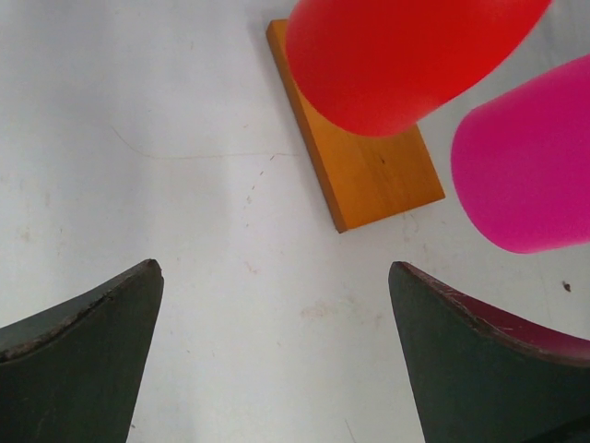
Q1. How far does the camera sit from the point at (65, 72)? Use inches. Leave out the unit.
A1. 12.4

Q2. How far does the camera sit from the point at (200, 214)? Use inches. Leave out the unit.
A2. 12.9

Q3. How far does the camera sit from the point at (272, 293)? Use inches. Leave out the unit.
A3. 13.2

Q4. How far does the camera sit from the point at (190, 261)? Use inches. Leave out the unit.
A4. 12.5

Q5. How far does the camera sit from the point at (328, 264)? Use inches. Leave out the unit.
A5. 14.2

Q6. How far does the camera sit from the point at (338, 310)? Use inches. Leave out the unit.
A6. 13.9

